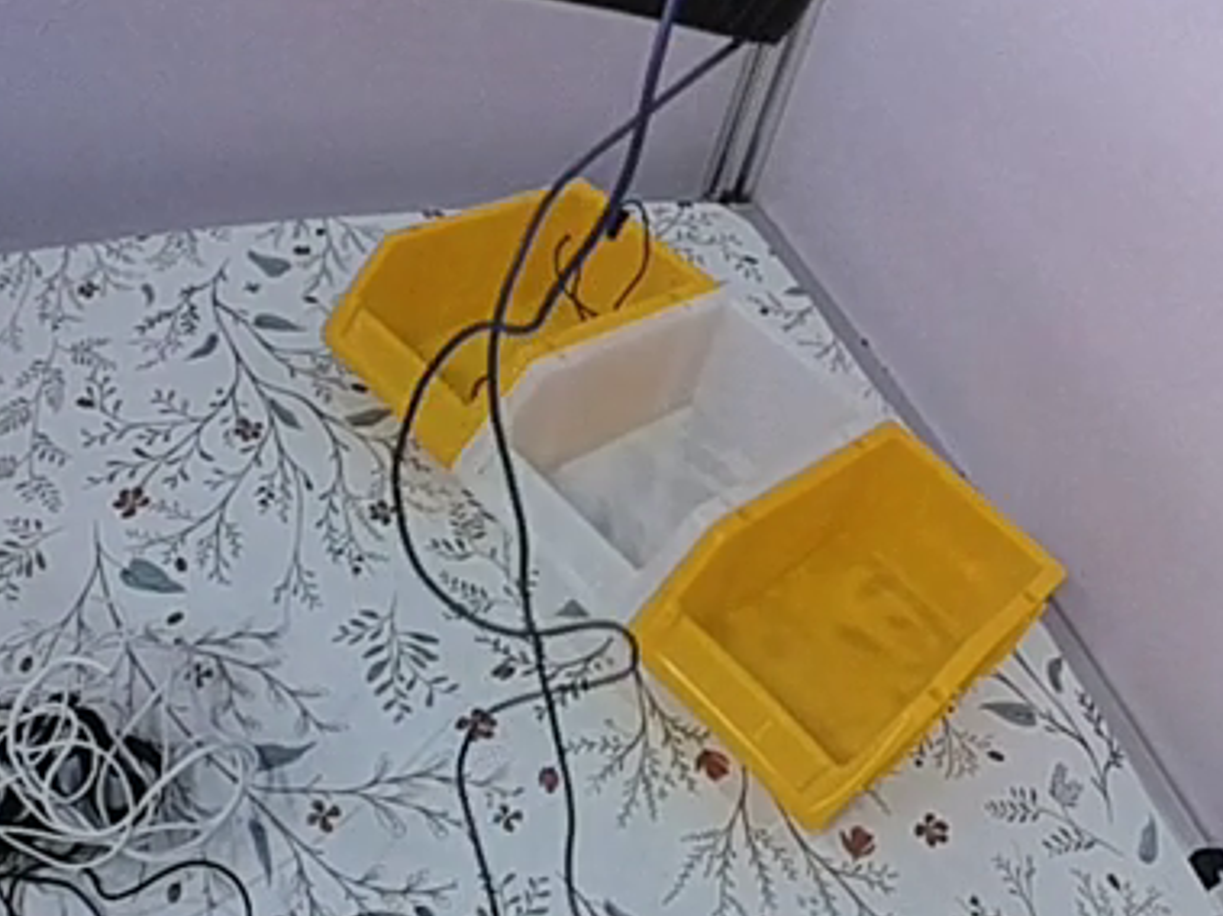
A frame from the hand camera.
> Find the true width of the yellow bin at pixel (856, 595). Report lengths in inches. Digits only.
4.8
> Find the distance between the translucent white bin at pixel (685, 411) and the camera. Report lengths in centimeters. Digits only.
62.8
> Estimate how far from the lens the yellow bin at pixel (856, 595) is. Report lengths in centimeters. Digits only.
57.0
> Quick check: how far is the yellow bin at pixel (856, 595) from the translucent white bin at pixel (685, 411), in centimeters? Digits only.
14.9
